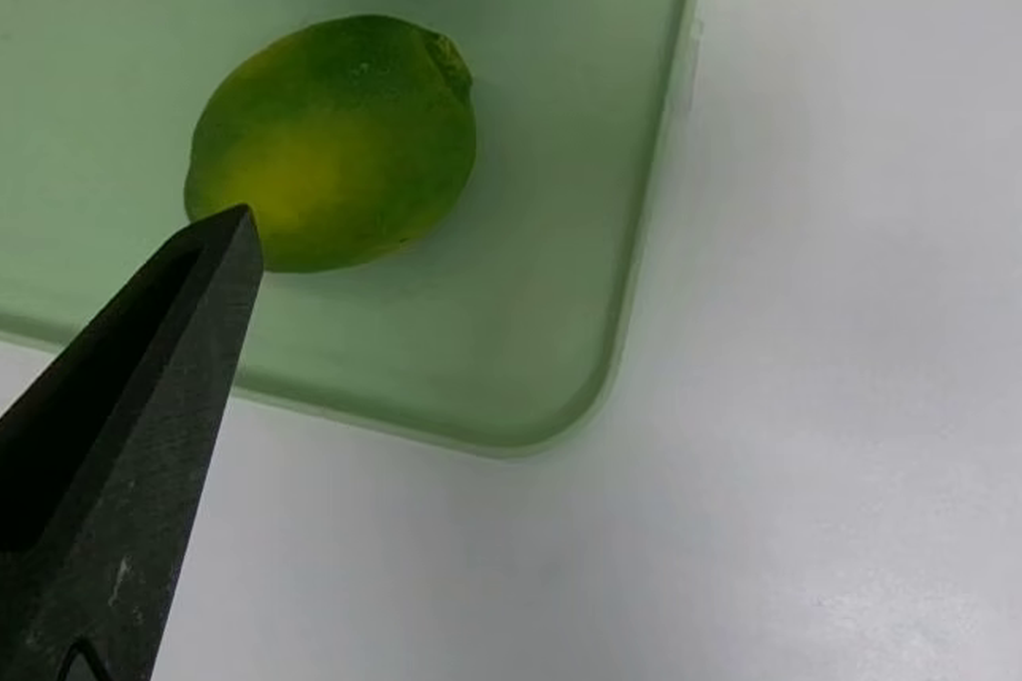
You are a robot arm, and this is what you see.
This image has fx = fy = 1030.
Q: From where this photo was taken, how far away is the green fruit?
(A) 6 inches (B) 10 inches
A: (B) 10 inches
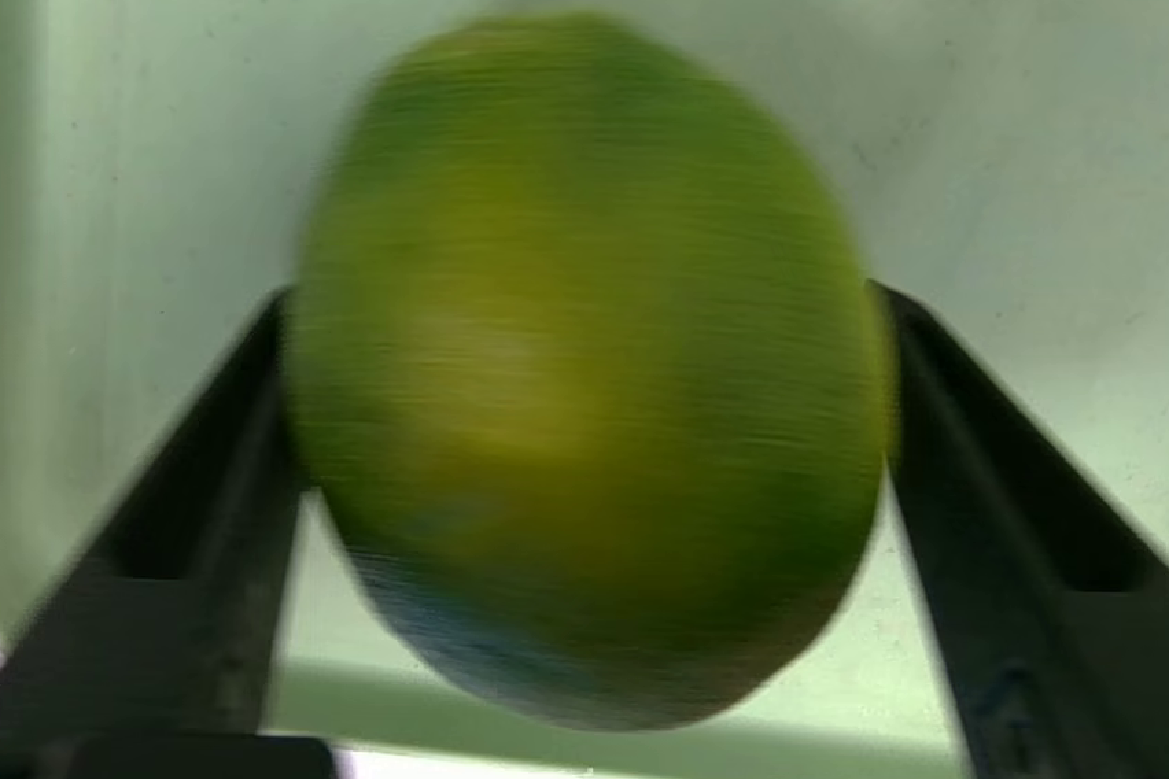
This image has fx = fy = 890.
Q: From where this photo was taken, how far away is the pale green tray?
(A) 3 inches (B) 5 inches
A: (B) 5 inches
